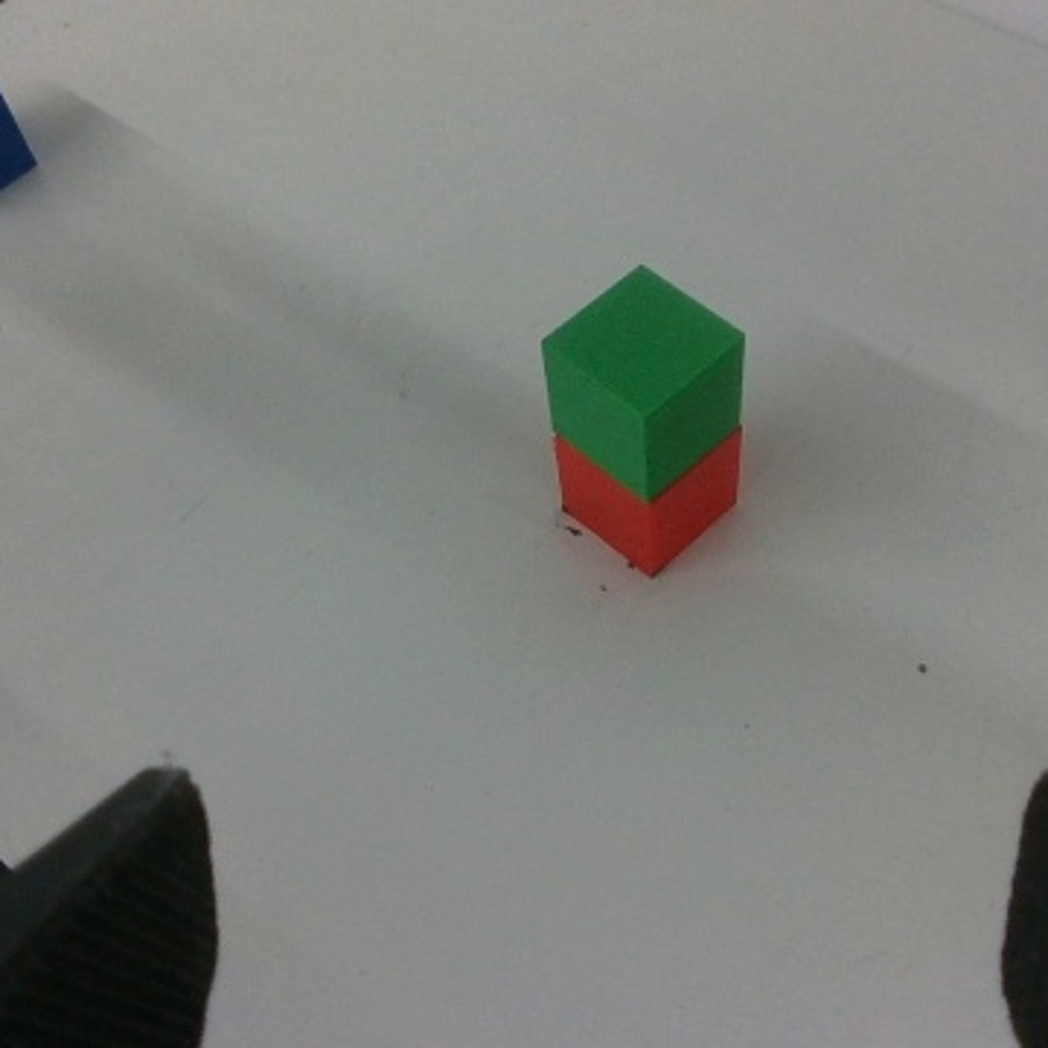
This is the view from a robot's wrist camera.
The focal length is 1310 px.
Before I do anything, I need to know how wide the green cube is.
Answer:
2.7 inches
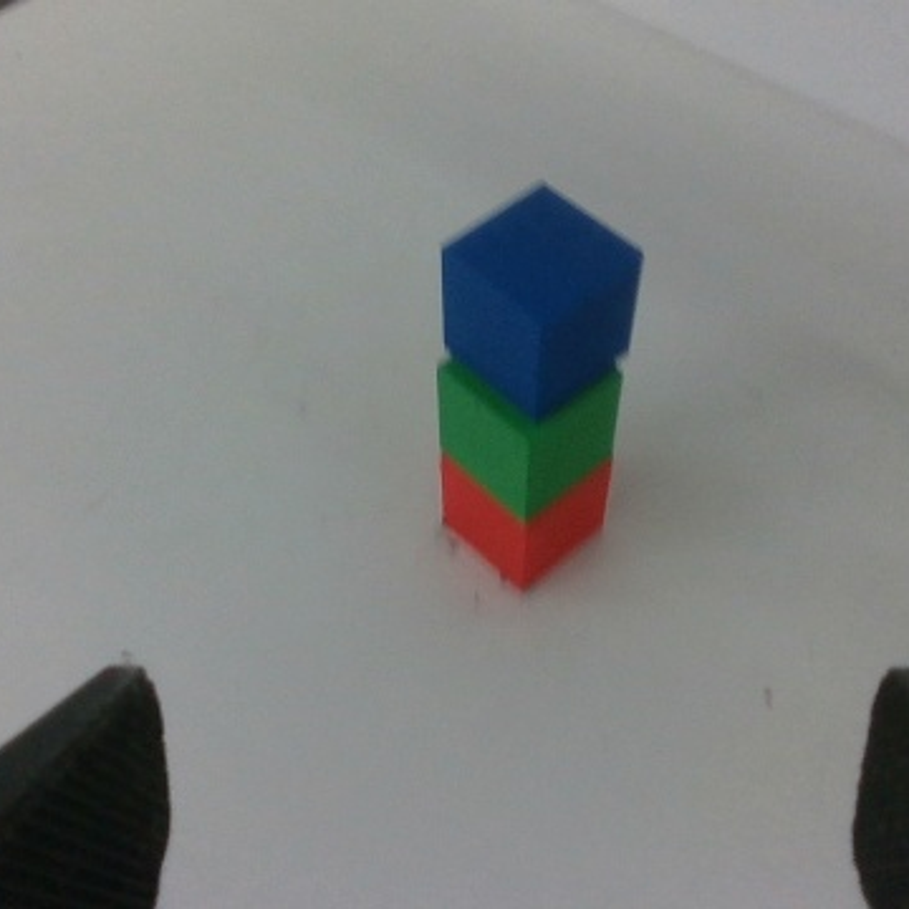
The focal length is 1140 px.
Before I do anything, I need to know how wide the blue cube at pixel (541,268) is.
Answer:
2.7 inches
